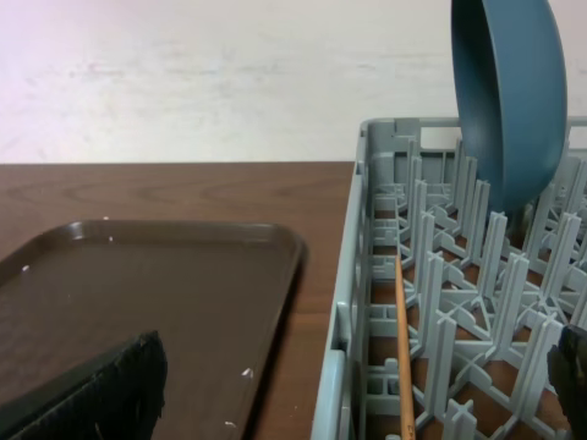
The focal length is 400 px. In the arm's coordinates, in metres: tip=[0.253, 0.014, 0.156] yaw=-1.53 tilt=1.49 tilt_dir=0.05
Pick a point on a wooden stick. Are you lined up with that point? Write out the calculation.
Wooden stick: pixel (402, 344)
Spot straight below the gripper: below the image
Offset right in the image ≈ 0.028 m
Offset up in the image ≈ 0.135 m
Image right, in the arm's axes = (cos(yaw), sin(yaw)) = (cos(-1.53), sin(-1.53)) = (0.041, -0.999)
Image up, in the arm's axes = (-sin(yaw), cos(yaw)) = (0.999, 0.041)
Move = offset right * image right + offset up * image up = 0.028 * (0.041, -0.999) + 0.135 * (0.999, 0.041) = (0.136, -0.022) m
Target = tip + move = (0.253, 0.014) + (0.136, -0.022) = (0.389, -0.008) m
Length of the move = sqrt(0.136^2 + (-0.022)^2) = 0.138 m
Lined up (within 0.02 m)? 0.138 >= 0.02, so no
